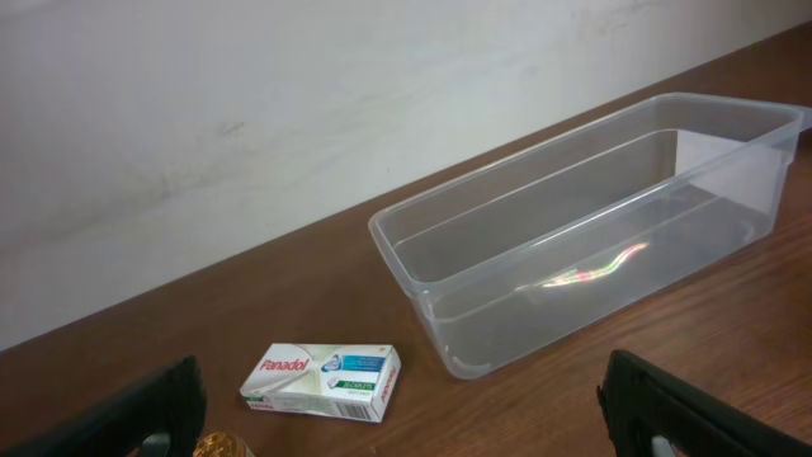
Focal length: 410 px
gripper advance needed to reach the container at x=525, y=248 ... 154 millimeters.
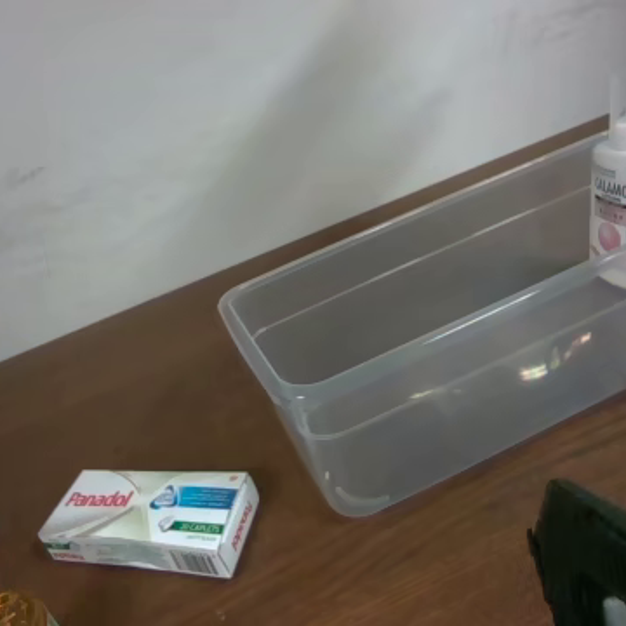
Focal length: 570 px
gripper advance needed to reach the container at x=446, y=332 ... 154 millimeters.
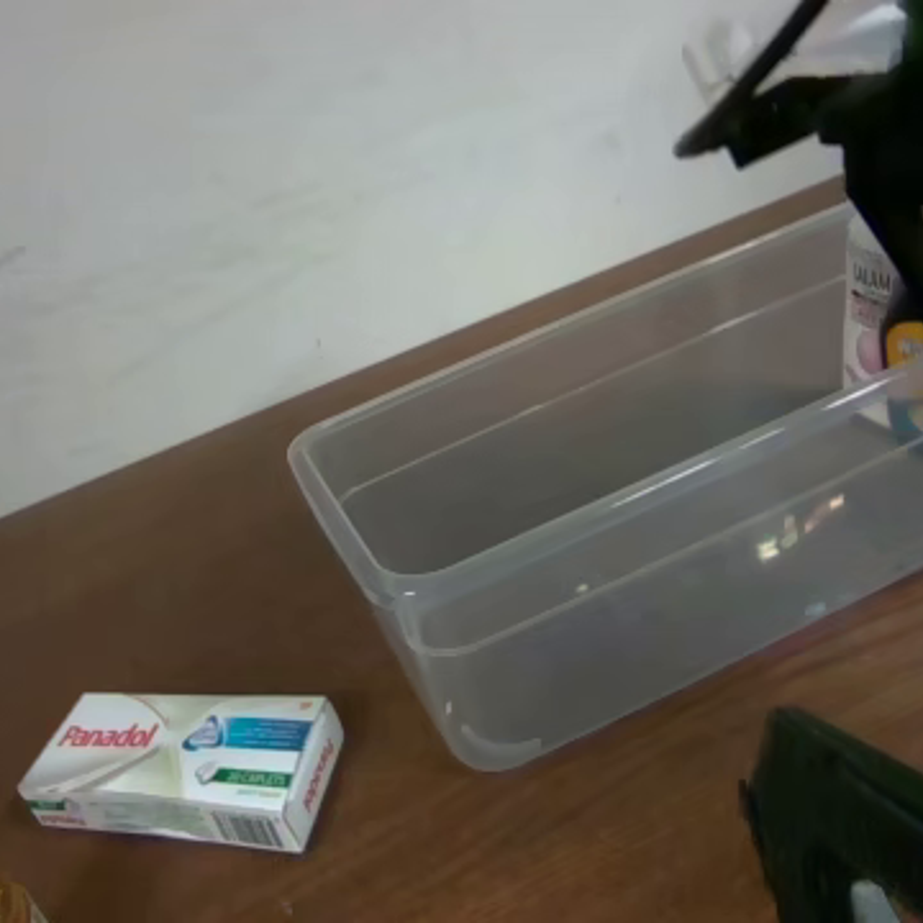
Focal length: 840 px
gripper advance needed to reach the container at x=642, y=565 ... 157 millimeters.
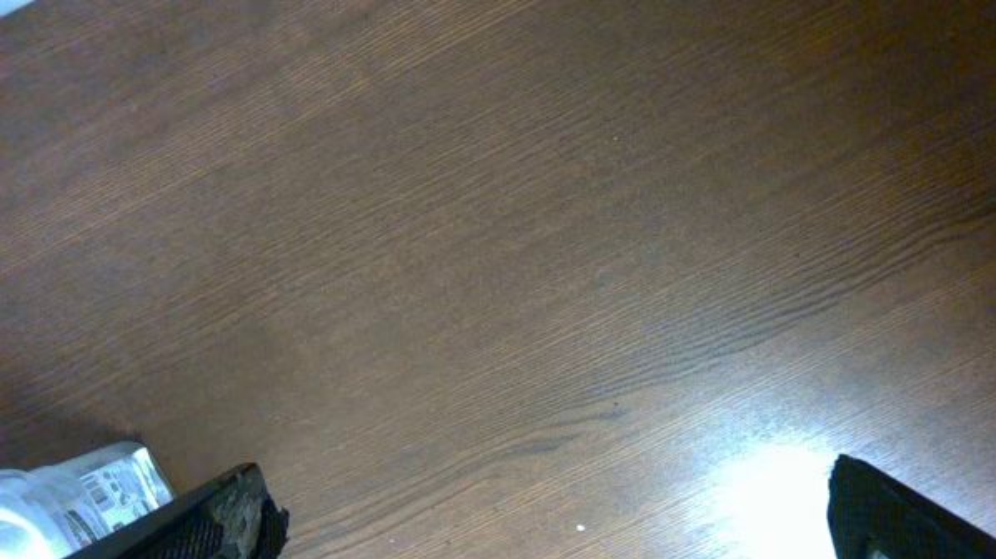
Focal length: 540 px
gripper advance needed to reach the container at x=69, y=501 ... 147 millimeters.
